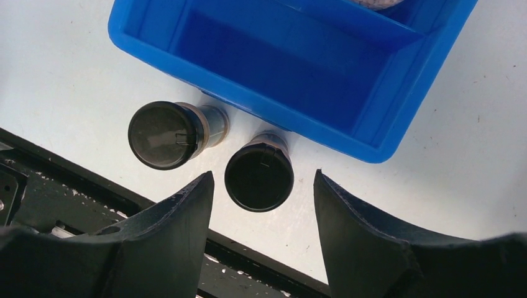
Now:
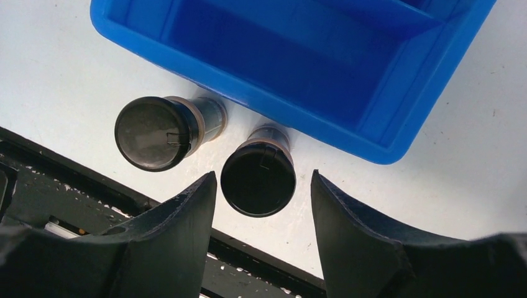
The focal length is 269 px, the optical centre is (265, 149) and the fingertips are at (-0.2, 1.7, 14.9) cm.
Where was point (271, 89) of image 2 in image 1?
[271, 98]
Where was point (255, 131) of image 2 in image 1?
[255, 137]
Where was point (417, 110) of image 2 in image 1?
[404, 113]
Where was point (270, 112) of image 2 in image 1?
[270, 117]
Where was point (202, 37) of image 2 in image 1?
[207, 50]
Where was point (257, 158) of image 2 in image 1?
[258, 156]
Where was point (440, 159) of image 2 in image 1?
[431, 163]
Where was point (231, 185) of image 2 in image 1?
[233, 180]
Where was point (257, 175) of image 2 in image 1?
[258, 172]
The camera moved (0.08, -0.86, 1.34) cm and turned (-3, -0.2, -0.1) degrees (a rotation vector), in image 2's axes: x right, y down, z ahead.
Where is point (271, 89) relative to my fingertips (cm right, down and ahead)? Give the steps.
In image 1: (271, 98)
Lens distortion: small
With the camera's turn undone = (271, 98) rotated by (3, 0.2, 0.1) degrees = (272, 83)
Shift in y = 83 − 89 = -6 px, too small to triangulate
Depth by eye ≈ 22.9 cm
Right of the camera = (x − centre x) × depth / focal length = (271 − 265) × 22.9 / 269 = 0.5 cm
Down from the camera = (y − centre y) × depth / focal length = (89 − 149) × 22.9 / 269 = -5.1 cm
From the fingertips = (right, down, depth) − fingertips = (0.5, -5.1, 22.9) − (-0.2, 1.7, 14.9) = (0.7, -6.8, 8.0) cm
Between the fingers? no
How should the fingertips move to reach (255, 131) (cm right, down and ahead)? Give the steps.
In image 1: (255, 137)
Lens distortion: small
With the camera's turn undone = (255, 137) rotated by (3, 0.2, 0.1) degrees = (256, 123)
Shift in y = 123 − 131 = -8 px, too small to triangulate
Depth by eye ≈ 23.0 cm
Right of the camera = (x − centre x) × depth / focal length = (255 − 265) × 23.0 / 269 = -0.9 cm
Down from the camera = (y − centre y) × depth / focal length = (131 − 149) × 23.0 / 269 = -1.5 cm
From the fingertips = (right, down, depth) − fingertips = (-0.9, -1.5, 23.0) − (-0.2, 1.7, 14.9) = (-0.7, -3.2, 8.1) cm
Between the fingers? no
